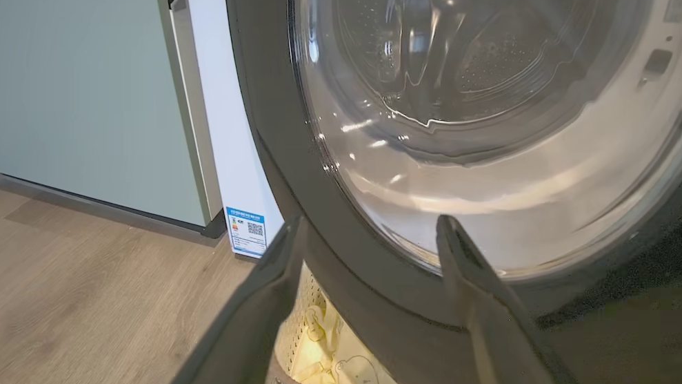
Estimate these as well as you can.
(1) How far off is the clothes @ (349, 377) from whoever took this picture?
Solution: 17.6 in.
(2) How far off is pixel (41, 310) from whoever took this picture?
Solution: 23.1 in.
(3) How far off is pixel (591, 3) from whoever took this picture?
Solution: 10.8 in.
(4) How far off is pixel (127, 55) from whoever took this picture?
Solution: 16.8 in.
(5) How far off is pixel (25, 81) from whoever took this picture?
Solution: 19.8 in.
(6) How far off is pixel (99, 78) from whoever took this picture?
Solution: 18.2 in.
